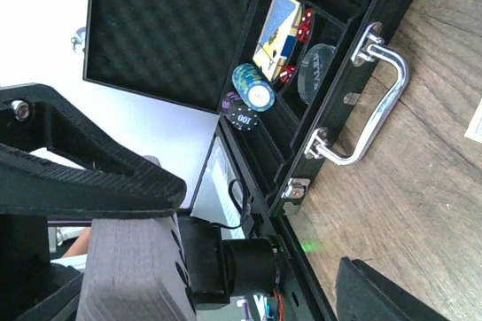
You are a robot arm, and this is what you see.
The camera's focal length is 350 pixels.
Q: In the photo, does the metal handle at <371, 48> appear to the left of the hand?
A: Nope
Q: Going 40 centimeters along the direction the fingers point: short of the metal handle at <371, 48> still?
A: Nope
